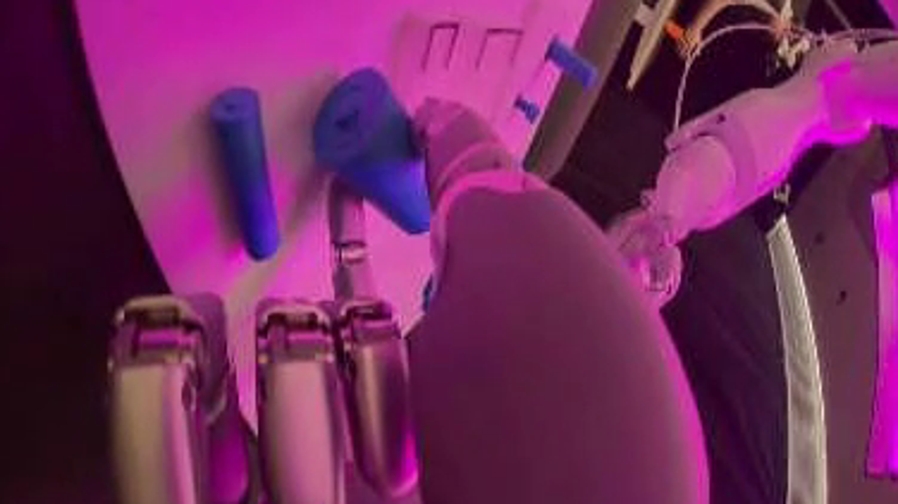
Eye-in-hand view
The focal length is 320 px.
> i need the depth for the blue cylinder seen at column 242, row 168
The blue cylinder seen at column 242, row 168 appears at a camera distance of 84 millimetres.
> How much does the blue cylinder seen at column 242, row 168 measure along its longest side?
Along its longest axis, the blue cylinder seen at column 242, row 168 measures 50 millimetres.
